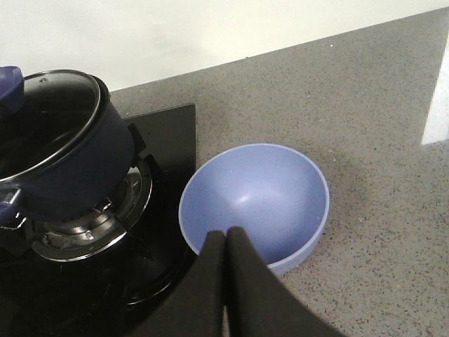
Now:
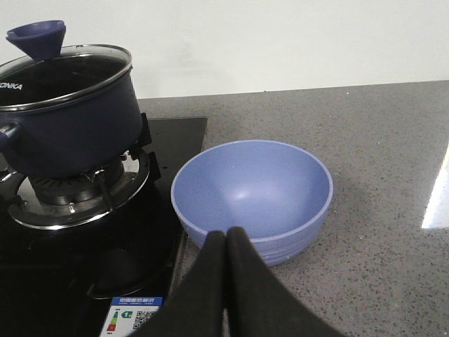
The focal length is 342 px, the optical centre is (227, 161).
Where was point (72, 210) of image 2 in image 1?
[91, 238]
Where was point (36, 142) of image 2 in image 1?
[41, 198]
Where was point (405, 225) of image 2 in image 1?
[400, 199]
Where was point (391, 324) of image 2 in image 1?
[395, 306]
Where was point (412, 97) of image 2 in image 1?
[398, 41]
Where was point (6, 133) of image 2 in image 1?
[10, 201]
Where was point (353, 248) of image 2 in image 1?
[355, 233]
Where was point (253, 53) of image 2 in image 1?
[227, 21]
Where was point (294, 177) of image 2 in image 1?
[291, 174]
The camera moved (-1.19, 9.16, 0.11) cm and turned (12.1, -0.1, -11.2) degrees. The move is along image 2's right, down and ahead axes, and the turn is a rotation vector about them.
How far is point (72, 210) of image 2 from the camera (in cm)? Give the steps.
Match in image 1: (91, 238)
Lens distortion: small
Corrected for the turn = (91, 238) rotated by (-12.1, 0.1, 11.2) degrees = (62, 288)
Disparity in y = 288 - 210 = 78 px
Pixels from centre = 288 - 161 = 127 px
Depth = (focal length * move down - pixels from centre * move ahead) / disparity = (342 * 9.16 - 127 * 0.11) / 78 = (3132.72 - 13.97) / 78 = 3118.75 / 78 = 40.0 cm
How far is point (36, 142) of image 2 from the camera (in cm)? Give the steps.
Match in image 1: (41, 198)
Lens distortion: small
Corrected for the turn = (41, 198) rotated by (-12.1, 0.1, 11.2) degrees = (24, 234)
Disparity in y = 234 - 142 = 92 px
Pixels from centre = 234 - 161 = 73 px
Depth = (focal length * move down - pixels from centre * move ahead) / disparity = (342 * 9.16 - 73 * 0.11) / 92 = (3132.72 - 8.03) / 92 = 3124.69 / 92 = 34.0 cm
